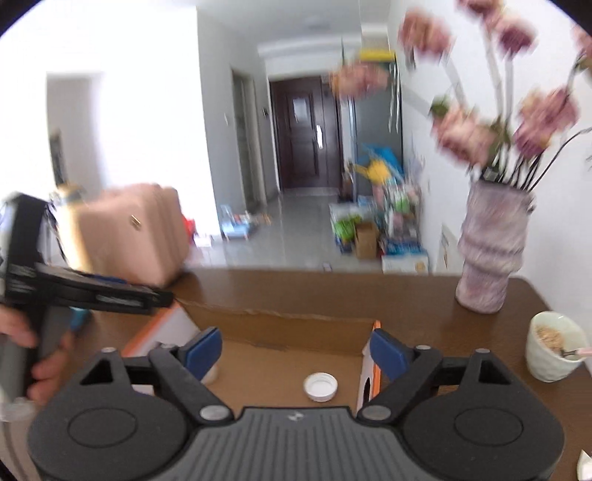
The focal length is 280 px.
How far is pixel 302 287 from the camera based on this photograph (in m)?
0.574

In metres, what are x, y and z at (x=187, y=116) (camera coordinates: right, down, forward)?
(-1.112, -1.530, 2.327)

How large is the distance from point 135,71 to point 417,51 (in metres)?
3.364

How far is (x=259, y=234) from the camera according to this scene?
303.6 cm

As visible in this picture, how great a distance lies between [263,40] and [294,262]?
135.39 inches

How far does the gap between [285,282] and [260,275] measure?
0.227ft

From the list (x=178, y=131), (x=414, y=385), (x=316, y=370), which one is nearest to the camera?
(x=414, y=385)

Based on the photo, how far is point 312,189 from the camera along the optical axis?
15.138 feet

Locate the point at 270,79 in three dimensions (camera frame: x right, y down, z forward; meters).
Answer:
(-0.450, -3.120, 3.797)

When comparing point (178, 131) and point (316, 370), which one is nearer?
point (316, 370)

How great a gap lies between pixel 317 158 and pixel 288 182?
26.18 inches

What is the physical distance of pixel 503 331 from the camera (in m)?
0.377

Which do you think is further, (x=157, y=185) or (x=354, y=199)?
(x=354, y=199)

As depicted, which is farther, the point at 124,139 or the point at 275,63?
the point at 275,63

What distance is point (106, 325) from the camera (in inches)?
19.22

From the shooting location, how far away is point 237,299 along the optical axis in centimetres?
55.5

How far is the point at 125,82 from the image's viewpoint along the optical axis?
219.3 cm

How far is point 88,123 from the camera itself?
2.478m

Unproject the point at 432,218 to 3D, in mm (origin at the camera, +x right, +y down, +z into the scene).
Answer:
(828, -298, 1527)

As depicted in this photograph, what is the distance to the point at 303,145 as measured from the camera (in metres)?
4.272

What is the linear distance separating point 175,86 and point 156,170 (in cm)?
97.7

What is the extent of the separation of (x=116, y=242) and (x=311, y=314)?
1.604 ft

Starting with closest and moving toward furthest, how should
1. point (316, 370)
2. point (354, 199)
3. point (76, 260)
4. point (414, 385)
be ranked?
point (414, 385), point (316, 370), point (76, 260), point (354, 199)
